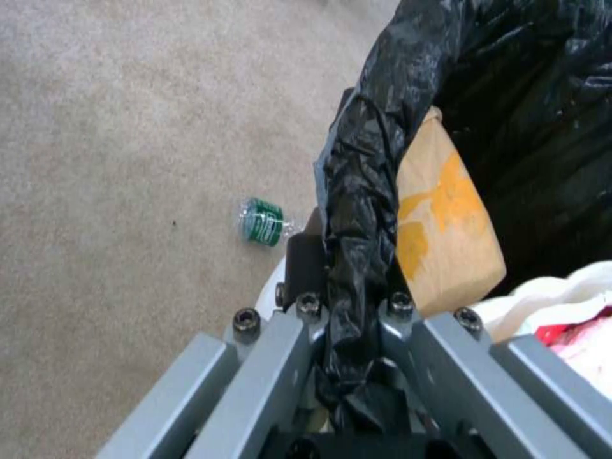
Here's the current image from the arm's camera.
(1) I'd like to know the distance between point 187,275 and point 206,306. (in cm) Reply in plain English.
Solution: Roughly 5.0 centimetres in a straight line.
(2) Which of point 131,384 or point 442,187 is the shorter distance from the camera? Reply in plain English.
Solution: Point 442,187, it seems.
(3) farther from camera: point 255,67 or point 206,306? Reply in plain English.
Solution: That's point 255,67.
